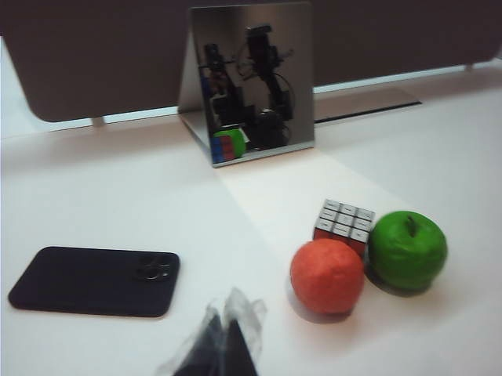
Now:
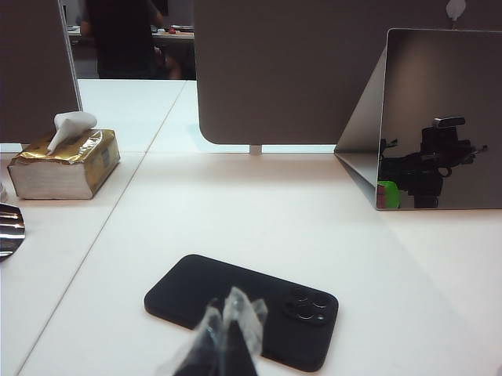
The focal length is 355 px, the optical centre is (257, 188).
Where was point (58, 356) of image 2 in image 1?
out of view
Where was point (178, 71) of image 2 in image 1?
out of view
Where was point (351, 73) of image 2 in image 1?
[174, 38]
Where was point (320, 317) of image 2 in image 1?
[164, 274]
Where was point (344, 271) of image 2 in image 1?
[186, 229]
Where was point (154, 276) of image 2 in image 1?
[14, 275]
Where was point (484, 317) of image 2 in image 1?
[282, 240]
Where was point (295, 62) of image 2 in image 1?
[116, 32]
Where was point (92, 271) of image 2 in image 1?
out of view
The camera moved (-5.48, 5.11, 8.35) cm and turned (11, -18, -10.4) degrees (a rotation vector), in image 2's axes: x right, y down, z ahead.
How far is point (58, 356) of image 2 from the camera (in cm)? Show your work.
Same point in image 1: out of view, so can't triangulate
Estimated depth: about 27.3 cm
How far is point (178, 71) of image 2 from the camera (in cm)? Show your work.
Same point in image 1: out of view, so can't triangulate
Estimated depth: about 280.0 cm
